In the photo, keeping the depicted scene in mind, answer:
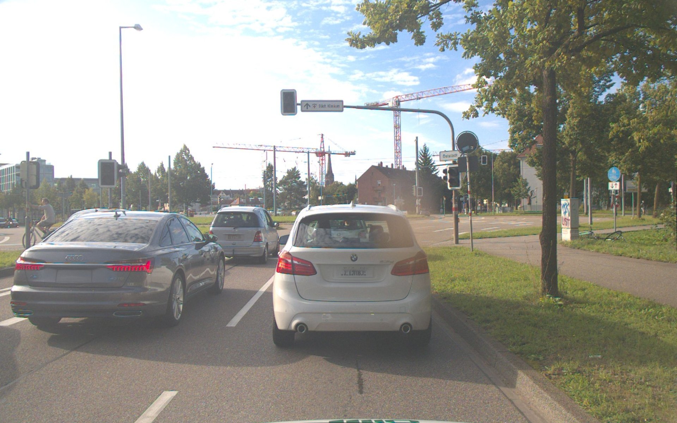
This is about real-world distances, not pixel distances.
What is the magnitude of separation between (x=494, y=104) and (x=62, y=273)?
24.2ft

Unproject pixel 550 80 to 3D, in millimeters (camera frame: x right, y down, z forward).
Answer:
(3466, -2036, 9562)

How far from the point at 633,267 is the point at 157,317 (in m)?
9.89

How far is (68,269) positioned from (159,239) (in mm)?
1069

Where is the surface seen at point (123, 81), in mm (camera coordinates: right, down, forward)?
(-10301, -5639, 26629)

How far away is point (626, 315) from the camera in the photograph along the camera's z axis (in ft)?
23.3

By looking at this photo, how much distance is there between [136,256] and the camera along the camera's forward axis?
21.9 ft

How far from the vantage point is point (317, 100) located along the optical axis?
77.5 feet

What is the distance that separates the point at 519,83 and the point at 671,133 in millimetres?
4552

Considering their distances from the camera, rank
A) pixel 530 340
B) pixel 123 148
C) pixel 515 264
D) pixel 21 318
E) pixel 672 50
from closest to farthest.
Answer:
pixel 530 340, pixel 21 318, pixel 672 50, pixel 515 264, pixel 123 148

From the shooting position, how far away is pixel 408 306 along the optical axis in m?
5.80

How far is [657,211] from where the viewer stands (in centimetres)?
1774

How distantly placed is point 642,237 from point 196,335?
1894 cm

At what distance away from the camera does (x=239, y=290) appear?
35.1 ft

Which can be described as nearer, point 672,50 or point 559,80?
point 672,50

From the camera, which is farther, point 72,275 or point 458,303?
point 458,303

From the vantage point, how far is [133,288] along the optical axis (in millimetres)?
6561

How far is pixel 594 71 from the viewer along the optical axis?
32.8 feet

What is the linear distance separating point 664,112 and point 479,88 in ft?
16.4

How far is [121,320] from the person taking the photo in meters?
6.60

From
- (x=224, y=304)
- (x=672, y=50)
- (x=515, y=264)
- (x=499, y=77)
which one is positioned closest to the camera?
(x=672, y=50)

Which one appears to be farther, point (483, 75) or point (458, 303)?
point (483, 75)

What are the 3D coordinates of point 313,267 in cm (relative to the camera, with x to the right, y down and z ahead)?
(-32, 59, 593)
